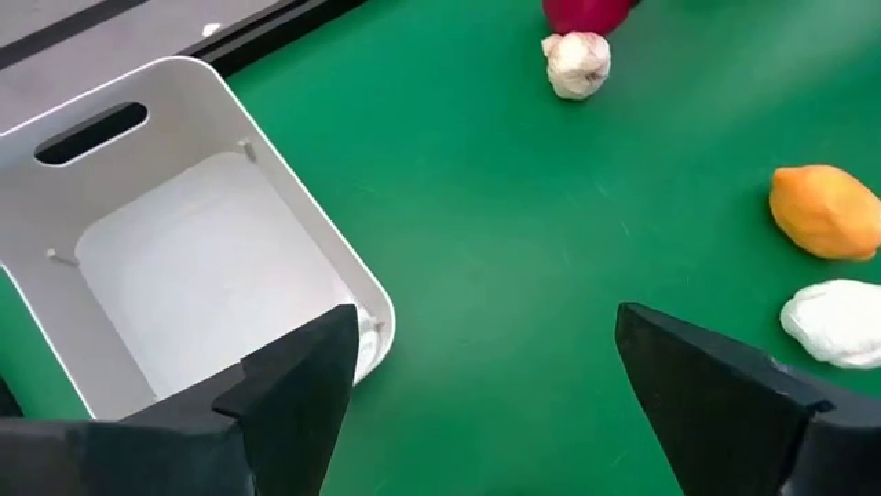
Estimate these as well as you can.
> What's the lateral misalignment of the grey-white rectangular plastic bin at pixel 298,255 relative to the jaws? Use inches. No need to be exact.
It's 4 inches to the left.
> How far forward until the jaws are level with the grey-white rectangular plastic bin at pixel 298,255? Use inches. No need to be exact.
7 inches from the fingertips.
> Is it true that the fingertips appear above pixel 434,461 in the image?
Yes.
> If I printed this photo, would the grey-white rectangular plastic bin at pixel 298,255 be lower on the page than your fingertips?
No.
